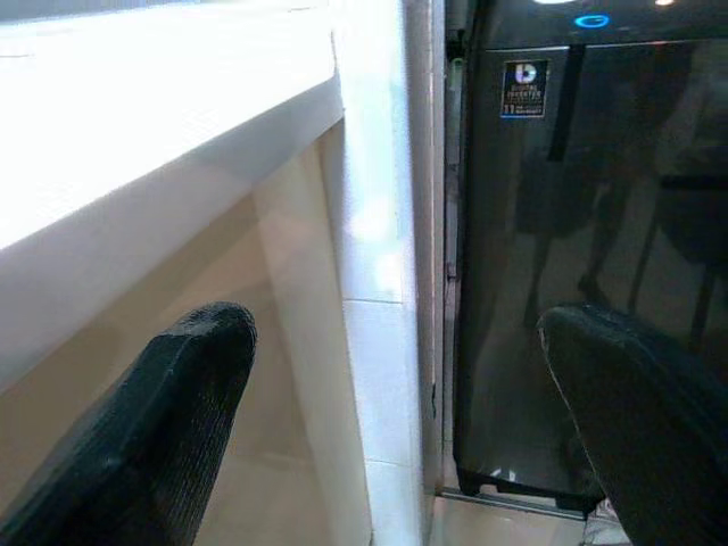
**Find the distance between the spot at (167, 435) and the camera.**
63 mm.

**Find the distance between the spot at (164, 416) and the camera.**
63 mm.

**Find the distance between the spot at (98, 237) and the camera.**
124 mm.

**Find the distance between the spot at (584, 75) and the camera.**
444 mm.

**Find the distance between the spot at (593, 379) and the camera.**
83 mm.

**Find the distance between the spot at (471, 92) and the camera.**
480 mm.

